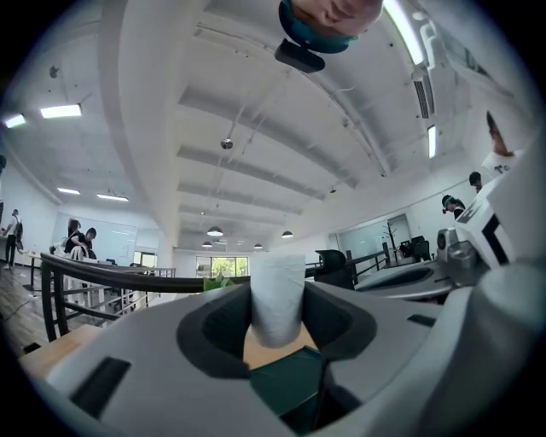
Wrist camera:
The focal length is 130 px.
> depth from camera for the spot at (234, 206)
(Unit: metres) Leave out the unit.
4.84
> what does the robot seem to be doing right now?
gripping an object to pick up or place
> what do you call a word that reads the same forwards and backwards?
it's called a palindrome, like "level".
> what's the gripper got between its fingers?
a white, roughly cylindrical object
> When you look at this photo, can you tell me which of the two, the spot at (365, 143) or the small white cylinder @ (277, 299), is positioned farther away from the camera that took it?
spot at (365, 143)
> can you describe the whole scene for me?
it's a wide fisheye view of a big, bright room with white walls, ceiling beams and lots of lights. a gripper with dark fingertips is in the foreground, and there are dark railings and windows further back. a few people are around the room, on both the left and right sides.
